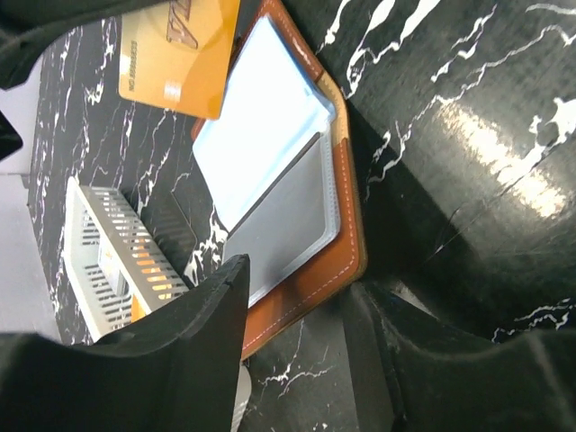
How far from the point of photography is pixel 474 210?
0.129m

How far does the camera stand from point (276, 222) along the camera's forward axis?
163mm

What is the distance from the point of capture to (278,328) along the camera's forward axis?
141mm

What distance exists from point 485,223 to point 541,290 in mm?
26

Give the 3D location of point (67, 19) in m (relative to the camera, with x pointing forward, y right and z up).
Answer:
(0.183, -0.103, 0.092)

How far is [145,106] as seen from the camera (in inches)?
12.66

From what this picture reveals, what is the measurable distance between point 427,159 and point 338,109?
0.144ft

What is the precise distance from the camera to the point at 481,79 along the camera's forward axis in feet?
0.408

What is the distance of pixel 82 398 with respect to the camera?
4.1cm

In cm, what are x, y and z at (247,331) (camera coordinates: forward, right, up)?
(15.9, -1.7, -4.7)

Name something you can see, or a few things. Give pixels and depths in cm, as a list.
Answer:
- orange card [180,49]: 19.9 cm

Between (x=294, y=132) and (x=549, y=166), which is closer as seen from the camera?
(x=549, y=166)

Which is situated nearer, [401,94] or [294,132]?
[401,94]

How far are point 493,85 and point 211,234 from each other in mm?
185

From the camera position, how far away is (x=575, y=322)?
0.109m

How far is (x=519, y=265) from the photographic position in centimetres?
11.9

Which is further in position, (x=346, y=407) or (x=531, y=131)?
(x=346, y=407)
